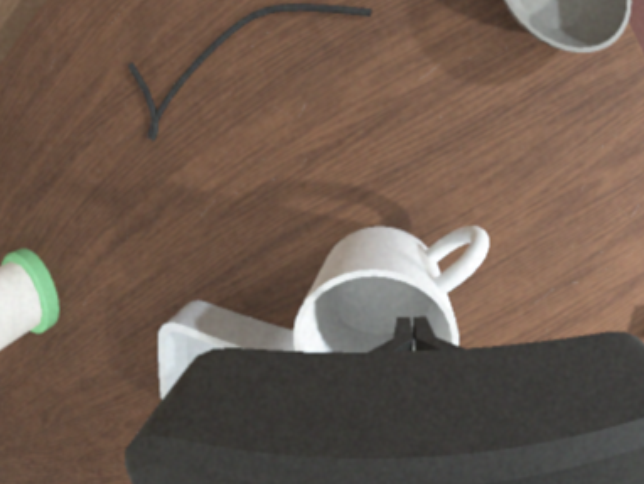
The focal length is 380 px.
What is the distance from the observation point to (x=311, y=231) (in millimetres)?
264

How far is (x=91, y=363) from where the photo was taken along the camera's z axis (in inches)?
13.84

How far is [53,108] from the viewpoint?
0.28 metres

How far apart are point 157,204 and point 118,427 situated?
0.948ft

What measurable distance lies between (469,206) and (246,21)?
20.0cm

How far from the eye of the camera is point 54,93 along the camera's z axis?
0.907ft

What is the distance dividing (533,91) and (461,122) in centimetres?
5.6

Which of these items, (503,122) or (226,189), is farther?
(226,189)

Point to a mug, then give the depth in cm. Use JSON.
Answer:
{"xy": [383, 299], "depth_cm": 26.4}

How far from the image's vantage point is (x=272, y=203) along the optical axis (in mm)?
263

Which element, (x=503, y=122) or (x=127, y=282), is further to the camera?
(x=127, y=282)

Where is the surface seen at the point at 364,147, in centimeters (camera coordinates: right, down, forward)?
(2.7, -6.2, 24.1)

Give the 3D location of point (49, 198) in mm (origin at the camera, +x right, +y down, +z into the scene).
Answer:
(-268, -35, 305)

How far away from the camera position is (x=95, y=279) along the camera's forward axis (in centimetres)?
31.6

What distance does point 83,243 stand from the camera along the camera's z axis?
30.9 cm

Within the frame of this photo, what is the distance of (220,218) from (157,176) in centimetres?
6.2

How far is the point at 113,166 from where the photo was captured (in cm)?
28.1
